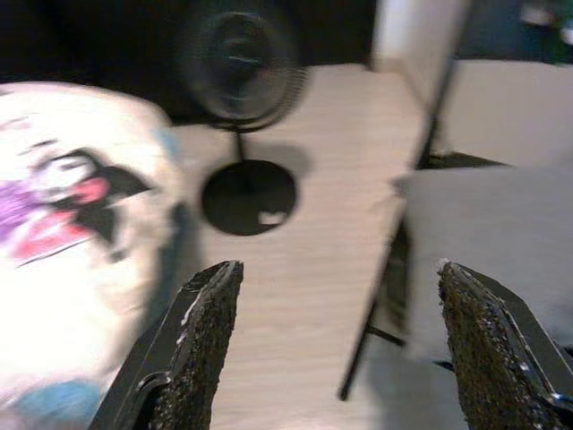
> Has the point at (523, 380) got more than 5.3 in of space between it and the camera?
nope
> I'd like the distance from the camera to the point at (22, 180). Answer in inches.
approx. 20.8 in
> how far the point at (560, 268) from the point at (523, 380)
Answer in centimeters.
approx. 34.8 cm
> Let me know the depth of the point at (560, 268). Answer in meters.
approx. 0.345 m
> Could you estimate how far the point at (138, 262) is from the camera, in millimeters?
approx. 532 mm
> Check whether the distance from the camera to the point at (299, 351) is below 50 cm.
nope
